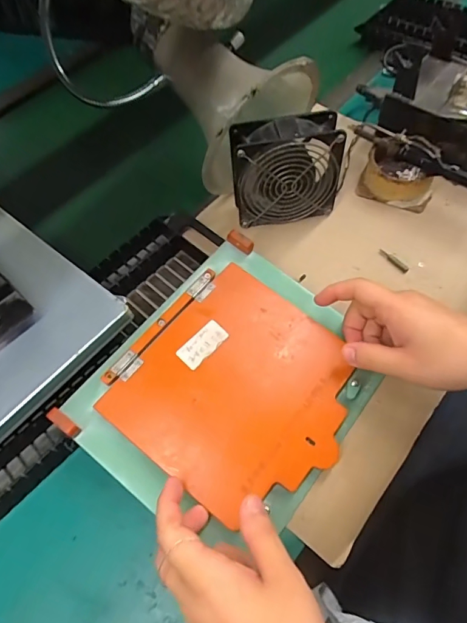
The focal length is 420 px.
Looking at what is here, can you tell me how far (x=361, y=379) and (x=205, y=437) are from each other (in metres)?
0.162

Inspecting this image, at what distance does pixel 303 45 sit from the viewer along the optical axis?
30.64 inches

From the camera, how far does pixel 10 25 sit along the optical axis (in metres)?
0.818

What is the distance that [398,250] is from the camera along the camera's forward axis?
49.3 cm

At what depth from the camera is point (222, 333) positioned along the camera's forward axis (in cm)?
41.3

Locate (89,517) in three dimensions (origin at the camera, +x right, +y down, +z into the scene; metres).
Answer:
(-0.129, 0.185, 0.381)

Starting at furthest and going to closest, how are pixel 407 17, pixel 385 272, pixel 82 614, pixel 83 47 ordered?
1. pixel 83 47
2. pixel 407 17
3. pixel 385 272
4. pixel 82 614

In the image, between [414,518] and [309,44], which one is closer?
[414,518]

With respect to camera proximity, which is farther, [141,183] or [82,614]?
[141,183]

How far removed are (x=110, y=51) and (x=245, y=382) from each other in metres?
0.730

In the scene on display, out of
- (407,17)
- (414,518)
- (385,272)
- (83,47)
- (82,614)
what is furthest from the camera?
(83,47)

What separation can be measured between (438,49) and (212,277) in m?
0.545

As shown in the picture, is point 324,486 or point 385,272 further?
point 385,272

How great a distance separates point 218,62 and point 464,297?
38.5cm

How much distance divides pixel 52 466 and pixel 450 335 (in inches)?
14.66

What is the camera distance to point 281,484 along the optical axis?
36.1 centimetres

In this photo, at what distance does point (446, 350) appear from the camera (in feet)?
1.083

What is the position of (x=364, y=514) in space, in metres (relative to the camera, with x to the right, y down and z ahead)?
(0.118, 0.183, 0.378)

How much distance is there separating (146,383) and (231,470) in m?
0.109

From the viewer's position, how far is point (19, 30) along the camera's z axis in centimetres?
82.2

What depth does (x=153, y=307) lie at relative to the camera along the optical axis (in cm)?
48.1

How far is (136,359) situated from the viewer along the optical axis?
0.398 m

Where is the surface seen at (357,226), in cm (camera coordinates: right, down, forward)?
(15.3, -10.5, 51.6)
